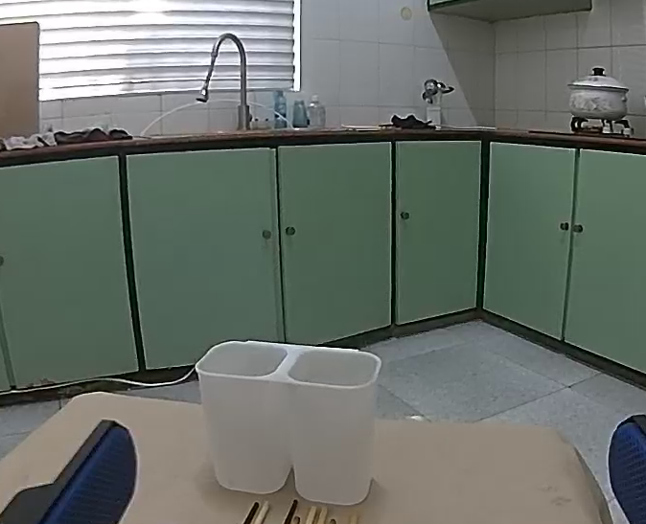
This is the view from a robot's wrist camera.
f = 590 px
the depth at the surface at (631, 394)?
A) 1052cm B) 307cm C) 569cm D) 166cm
D
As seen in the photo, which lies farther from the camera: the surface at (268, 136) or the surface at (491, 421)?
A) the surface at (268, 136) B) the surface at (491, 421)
A
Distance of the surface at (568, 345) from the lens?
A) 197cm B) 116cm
A
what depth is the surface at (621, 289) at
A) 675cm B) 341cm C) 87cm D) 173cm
D
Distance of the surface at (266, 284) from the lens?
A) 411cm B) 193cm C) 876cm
B
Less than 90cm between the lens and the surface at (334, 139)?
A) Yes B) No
B
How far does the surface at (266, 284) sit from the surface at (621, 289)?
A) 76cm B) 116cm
B
